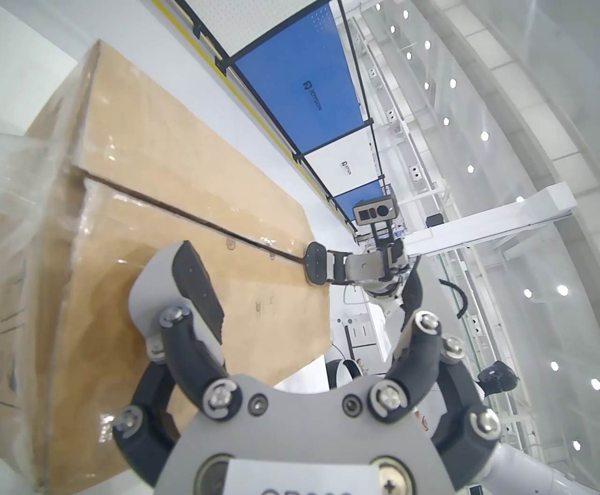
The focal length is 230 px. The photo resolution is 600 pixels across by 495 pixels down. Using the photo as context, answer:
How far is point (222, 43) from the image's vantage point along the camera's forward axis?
183.5 cm

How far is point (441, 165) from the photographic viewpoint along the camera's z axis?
571.2 centimetres

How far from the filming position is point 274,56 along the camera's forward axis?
199.8 centimetres

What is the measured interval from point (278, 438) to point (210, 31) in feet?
8.59

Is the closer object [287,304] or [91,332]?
[91,332]

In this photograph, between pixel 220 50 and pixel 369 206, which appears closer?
pixel 369 206

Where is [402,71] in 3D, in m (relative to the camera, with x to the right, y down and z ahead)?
(2.590, -4.750, 5.767)

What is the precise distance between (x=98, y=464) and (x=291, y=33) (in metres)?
2.61

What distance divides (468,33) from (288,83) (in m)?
4.89

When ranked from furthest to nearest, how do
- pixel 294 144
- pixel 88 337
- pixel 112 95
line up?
pixel 294 144 → pixel 112 95 → pixel 88 337

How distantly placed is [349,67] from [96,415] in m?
2.87

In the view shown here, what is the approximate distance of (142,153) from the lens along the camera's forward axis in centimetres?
13.4

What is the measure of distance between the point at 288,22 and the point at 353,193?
9.661 ft

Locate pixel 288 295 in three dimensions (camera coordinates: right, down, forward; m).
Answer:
(-0.019, 0.055, 0.261)

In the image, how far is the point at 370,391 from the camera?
0.06 meters

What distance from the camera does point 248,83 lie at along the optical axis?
2189 mm

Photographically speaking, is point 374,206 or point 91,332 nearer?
point 91,332

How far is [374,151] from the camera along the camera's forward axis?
134.24 inches

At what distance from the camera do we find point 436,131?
227.93 inches

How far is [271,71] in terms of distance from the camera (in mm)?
2109

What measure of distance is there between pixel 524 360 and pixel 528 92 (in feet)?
18.47

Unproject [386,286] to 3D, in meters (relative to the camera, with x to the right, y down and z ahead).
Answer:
(0.118, 0.058, 0.331)

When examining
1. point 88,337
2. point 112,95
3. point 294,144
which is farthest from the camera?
point 294,144
